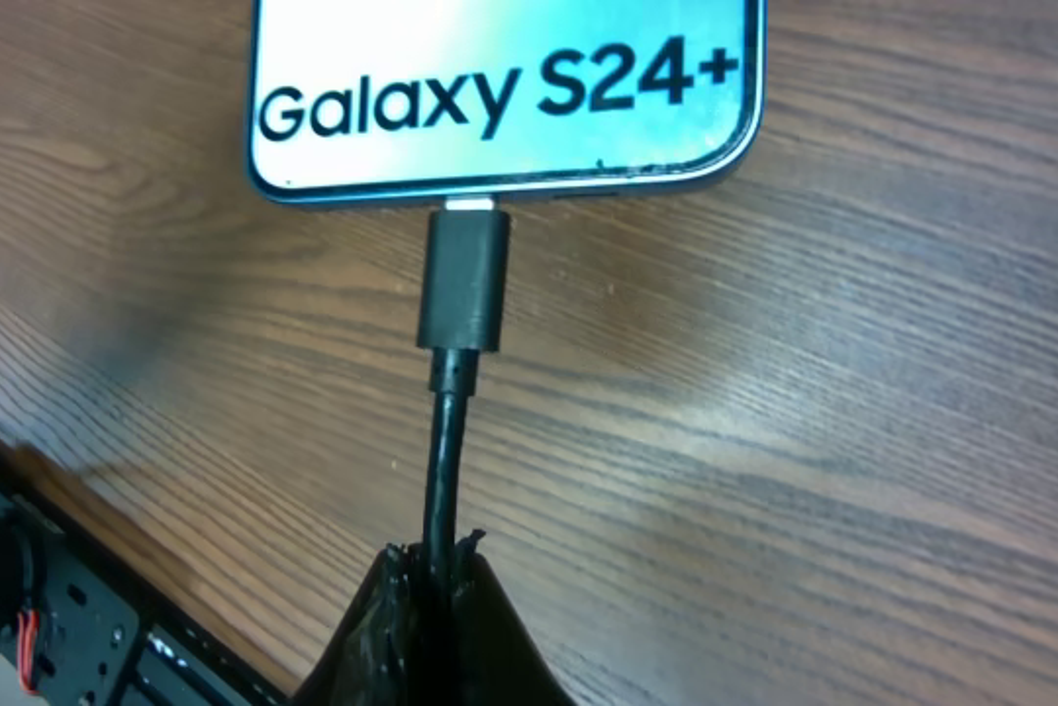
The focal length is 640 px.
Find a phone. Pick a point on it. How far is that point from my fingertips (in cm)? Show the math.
Where the fingertips would meet: pixel (447, 583), depth ≈ 9.5 cm
Phone: pixel (422, 99), depth ≈ 9.0 cm
Forward = object depth - fingertip depth = 9.0 - 9.5 = -0.5 cm
Right of the fingertips ≈ -0.4 cm
Down from the fingertips ≈ -7.1 cm
Straight-line distance = √(forward² + right² + down²) = √((-0.5)² + (-0.4)² + (-7.1)²) = 7.1 cm
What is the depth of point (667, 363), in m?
0.258
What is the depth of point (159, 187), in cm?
38.7
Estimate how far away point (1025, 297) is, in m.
0.217
